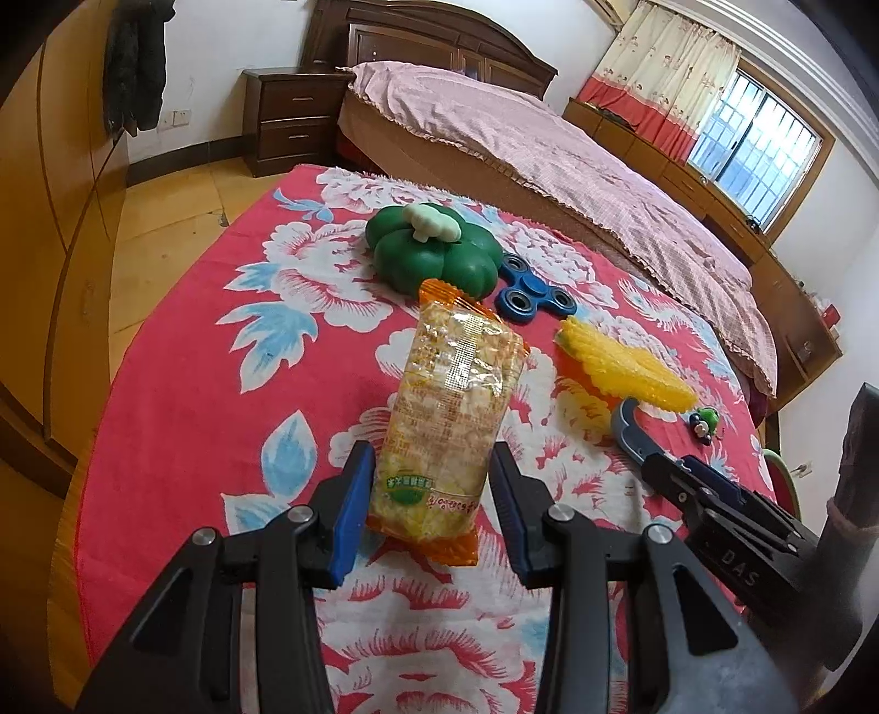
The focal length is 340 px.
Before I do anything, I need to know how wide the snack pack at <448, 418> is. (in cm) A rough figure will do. Approx. 4 centimeters.
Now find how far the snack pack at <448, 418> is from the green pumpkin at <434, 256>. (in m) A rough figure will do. Approx. 0.11 meters.
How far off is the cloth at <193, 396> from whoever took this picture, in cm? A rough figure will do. Approx. 12 centimeters.
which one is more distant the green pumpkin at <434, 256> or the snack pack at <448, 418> The green pumpkin.
